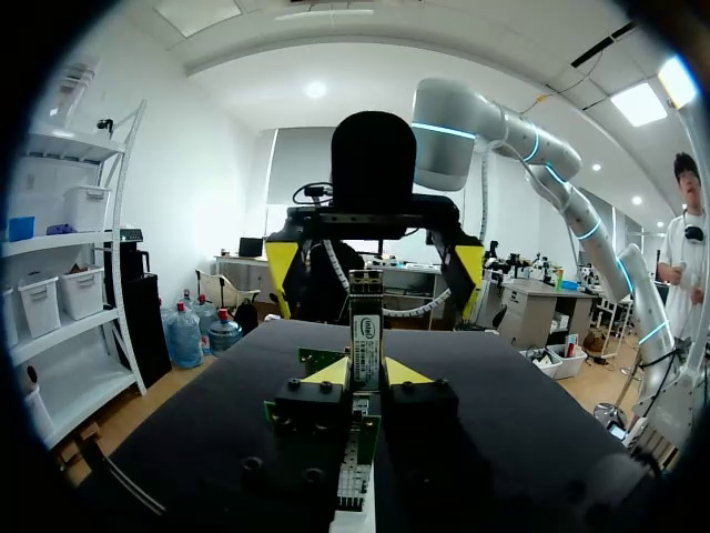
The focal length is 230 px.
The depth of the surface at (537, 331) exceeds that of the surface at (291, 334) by 105 cm.
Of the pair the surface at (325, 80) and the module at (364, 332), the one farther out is the surface at (325, 80).
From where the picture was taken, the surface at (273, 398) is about 30 cm away.
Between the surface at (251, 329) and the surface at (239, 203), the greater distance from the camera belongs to the surface at (239, 203).
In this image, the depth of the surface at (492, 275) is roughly 208 cm.
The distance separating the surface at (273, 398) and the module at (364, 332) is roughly 29 cm.
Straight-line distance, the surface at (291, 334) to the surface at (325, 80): 235 cm.
